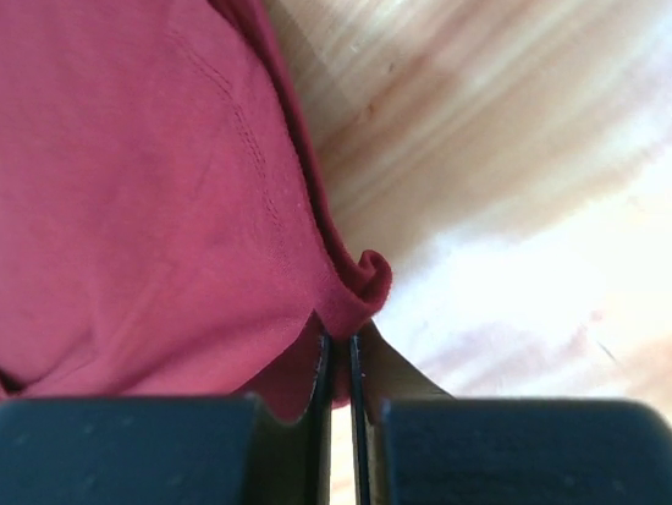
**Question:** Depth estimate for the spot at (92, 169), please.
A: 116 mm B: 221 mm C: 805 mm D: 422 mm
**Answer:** B

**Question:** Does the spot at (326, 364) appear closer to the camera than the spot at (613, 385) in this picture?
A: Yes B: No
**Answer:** A

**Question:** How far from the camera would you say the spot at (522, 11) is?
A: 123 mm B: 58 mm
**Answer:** A

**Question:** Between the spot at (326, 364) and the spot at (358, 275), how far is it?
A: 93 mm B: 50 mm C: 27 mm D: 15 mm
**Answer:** B

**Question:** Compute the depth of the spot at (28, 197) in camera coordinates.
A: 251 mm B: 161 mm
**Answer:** A

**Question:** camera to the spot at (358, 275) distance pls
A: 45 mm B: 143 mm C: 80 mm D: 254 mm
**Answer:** B

